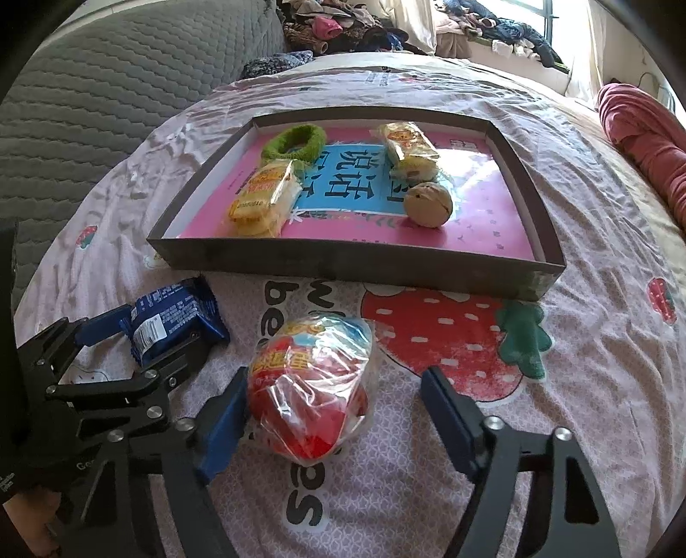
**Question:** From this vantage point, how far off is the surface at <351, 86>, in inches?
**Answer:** Roughly 15 in.

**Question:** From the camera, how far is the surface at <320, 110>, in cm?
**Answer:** Roughly 26 cm.

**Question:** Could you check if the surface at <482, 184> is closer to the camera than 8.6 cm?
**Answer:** Nope.

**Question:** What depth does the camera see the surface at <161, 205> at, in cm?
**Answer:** Roughly 25 cm.

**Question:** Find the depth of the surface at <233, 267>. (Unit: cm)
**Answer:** Roughly 17 cm.

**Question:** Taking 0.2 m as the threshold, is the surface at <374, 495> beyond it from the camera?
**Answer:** Nope.

